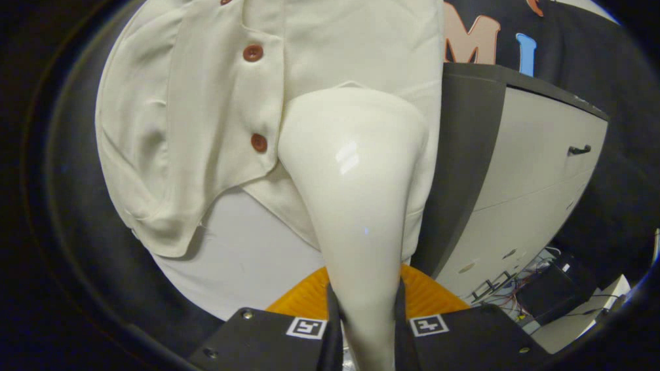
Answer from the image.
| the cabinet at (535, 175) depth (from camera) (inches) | 5.8 |
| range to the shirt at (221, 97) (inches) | 4.5 |
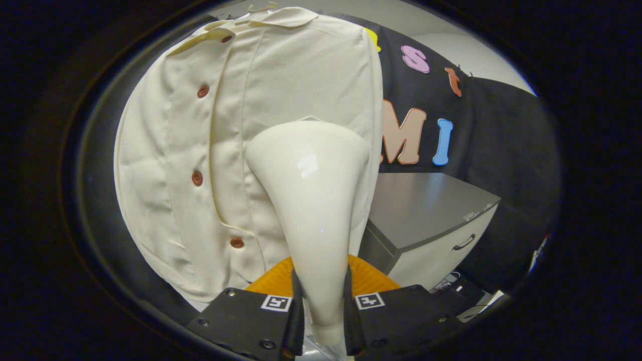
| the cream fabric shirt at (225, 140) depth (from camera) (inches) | 4.7 |
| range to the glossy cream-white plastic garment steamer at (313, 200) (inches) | 4.1 |
